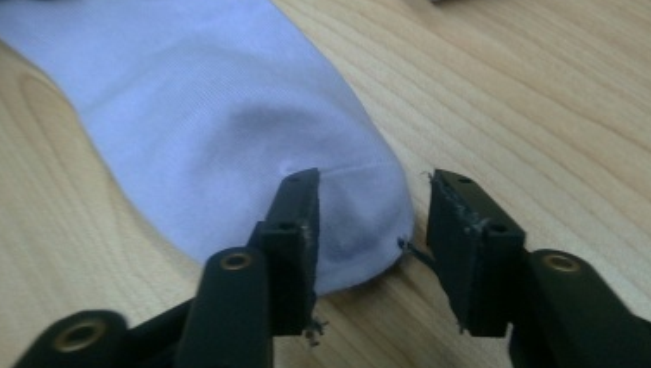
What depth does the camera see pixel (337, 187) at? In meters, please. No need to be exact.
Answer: Approx. 0.09 m
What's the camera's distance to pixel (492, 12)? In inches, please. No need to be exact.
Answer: Approx. 6 in
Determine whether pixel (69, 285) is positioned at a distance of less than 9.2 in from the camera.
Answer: Yes
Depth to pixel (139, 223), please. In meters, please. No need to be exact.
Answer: Approx. 0.12 m
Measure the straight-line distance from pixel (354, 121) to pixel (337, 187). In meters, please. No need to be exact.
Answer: Approx. 0.02 m
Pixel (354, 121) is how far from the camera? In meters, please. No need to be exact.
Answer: Approx. 0.10 m
